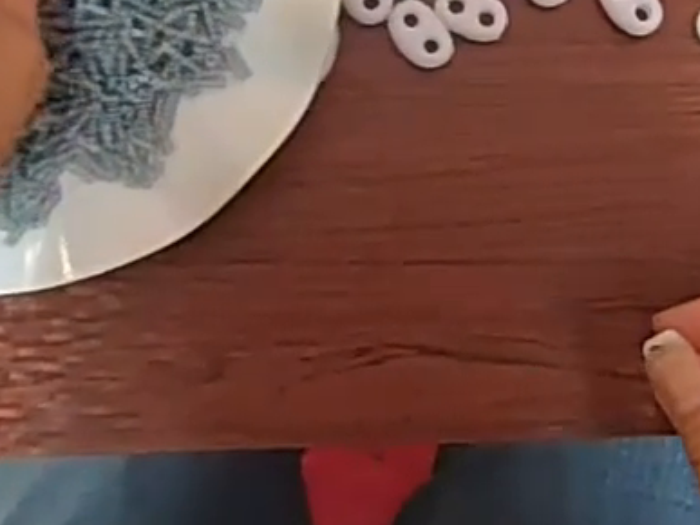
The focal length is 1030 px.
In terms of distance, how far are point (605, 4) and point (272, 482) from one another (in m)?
0.266

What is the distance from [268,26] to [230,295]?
80 millimetres

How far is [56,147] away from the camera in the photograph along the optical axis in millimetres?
308

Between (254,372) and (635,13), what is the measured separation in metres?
0.161

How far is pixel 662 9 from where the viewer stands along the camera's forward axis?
313 millimetres

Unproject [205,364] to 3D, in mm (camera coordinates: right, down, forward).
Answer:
(-41, 29, 322)

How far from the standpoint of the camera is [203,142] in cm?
30.3

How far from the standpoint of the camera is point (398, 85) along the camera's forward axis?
1.031 feet

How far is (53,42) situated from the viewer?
0.303 meters

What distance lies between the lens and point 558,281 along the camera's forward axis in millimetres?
321

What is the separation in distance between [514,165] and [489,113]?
0.018 meters

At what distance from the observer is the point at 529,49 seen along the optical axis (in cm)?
31.5

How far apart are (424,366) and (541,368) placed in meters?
0.037

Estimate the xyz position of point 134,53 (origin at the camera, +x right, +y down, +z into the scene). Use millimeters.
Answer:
(-60, -60, 302)

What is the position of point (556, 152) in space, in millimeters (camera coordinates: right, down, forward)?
(64, -34, 317)

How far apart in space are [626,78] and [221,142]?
126 mm

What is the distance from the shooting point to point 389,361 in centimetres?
32.2

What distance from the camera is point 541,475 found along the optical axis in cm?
44.1
